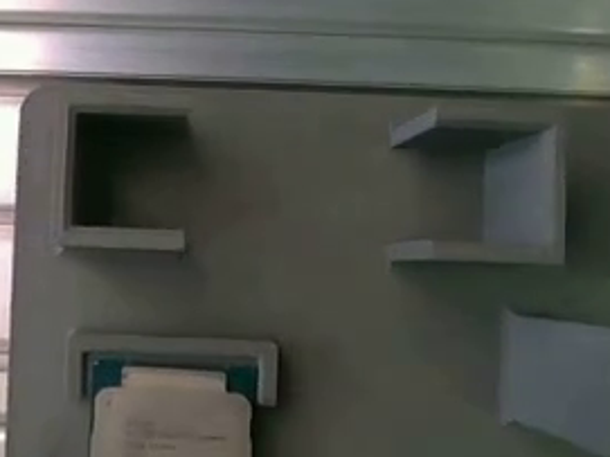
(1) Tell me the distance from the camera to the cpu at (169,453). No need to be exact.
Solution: Approximately 0.24 meters.
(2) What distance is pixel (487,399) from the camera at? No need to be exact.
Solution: Approximately 0.27 meters.
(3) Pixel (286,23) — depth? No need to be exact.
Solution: Approximately 0.27 meters.
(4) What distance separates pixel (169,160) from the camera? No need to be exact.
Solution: Approximately 0.26 meters.
